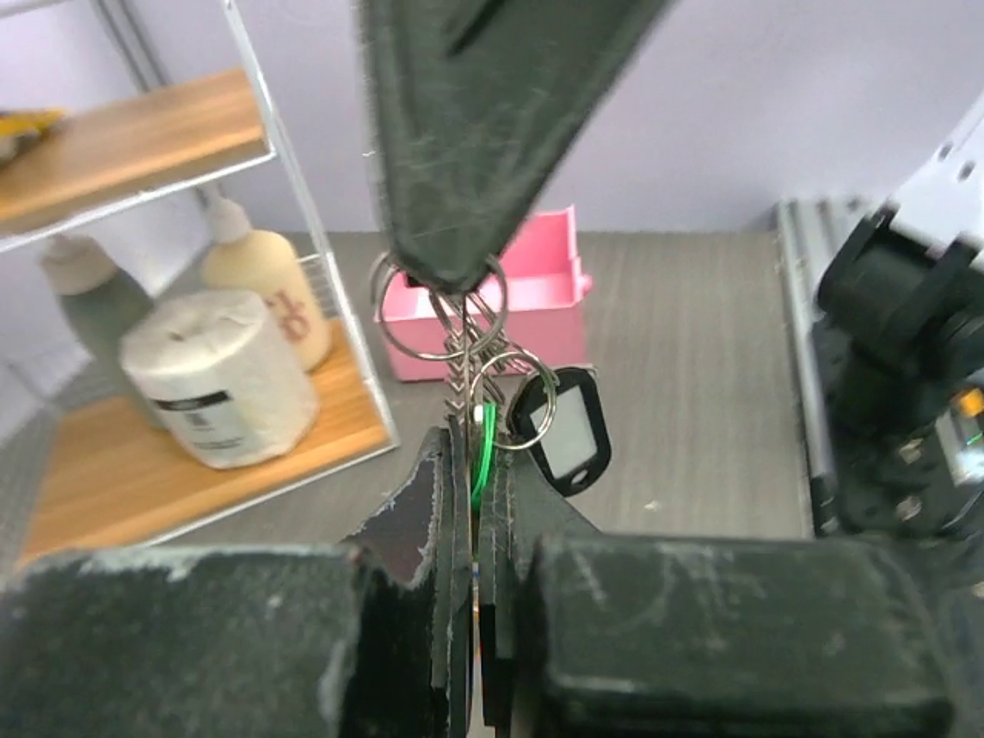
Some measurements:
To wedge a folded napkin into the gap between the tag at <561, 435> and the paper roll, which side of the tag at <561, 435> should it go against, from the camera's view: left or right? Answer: left
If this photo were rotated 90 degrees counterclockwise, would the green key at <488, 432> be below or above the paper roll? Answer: above
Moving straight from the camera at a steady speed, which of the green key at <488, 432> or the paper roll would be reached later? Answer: the paper roll
